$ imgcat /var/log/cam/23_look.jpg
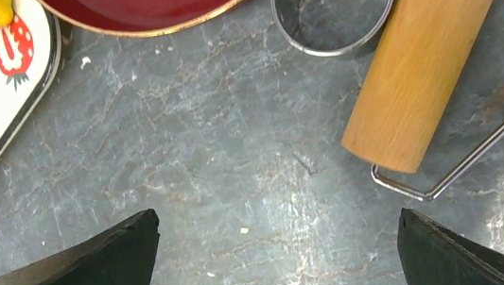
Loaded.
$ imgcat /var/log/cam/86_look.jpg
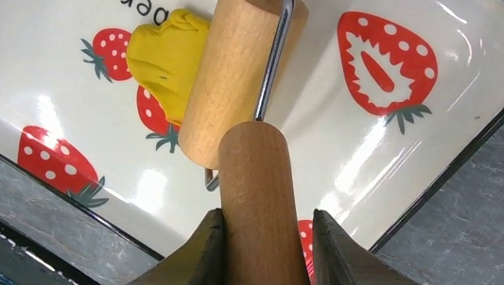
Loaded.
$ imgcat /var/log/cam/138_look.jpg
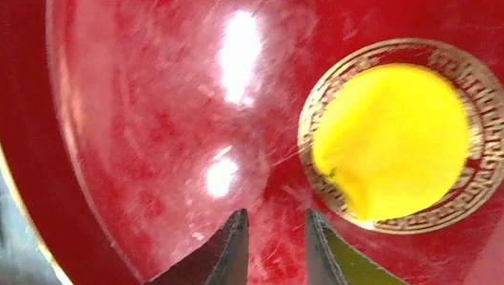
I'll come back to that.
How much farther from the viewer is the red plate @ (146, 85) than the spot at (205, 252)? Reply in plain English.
by 0.062 m
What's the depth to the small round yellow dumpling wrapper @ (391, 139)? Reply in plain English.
That's 0.132 m.
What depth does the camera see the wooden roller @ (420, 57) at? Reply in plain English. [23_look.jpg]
It's 0.174 m away.
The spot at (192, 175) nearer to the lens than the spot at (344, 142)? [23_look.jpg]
no
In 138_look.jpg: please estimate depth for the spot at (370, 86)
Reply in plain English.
I'd say 0.131 m.
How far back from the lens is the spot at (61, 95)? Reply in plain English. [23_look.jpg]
0.320 m from the camera.
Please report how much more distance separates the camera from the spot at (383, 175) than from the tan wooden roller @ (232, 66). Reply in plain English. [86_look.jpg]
It's 0.043 m deeper.
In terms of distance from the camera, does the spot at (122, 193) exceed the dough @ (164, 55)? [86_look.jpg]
yes
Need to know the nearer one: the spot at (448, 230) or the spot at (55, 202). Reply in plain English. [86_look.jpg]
The spot at (448, 230), I think.
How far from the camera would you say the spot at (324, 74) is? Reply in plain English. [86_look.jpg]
The depth is 0.222 m.
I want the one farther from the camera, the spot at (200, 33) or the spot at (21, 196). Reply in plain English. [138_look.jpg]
The spot at (21, 196) is further.
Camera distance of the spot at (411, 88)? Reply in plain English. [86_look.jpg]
Somewhere near 0.209 m.
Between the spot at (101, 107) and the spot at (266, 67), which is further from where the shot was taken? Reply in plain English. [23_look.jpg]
The spot at (101, 107), by depth.
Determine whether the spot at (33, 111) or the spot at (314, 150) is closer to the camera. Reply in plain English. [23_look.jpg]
Looks like the spot at (314, 150).
